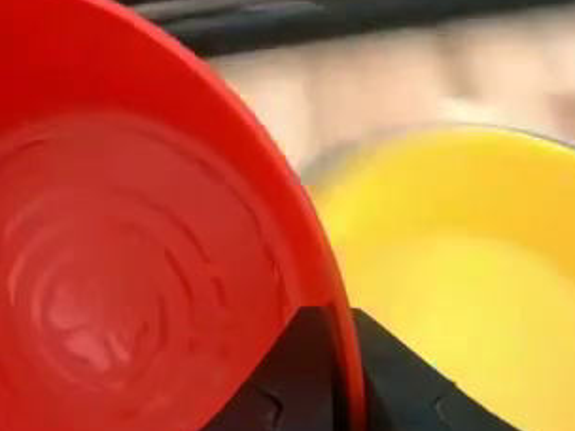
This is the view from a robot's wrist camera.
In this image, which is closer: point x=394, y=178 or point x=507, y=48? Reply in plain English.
Point x=394, y=178 is closer.
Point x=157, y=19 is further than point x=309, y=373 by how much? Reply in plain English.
About 25.5 cm.
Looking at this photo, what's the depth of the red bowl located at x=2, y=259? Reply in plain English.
I'd estimate 13.3 cm.
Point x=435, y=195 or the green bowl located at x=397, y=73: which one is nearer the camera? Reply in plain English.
I can't tell, because I don't see any green bowl.
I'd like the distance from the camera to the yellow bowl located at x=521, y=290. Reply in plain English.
Maybe 21.4 cm.
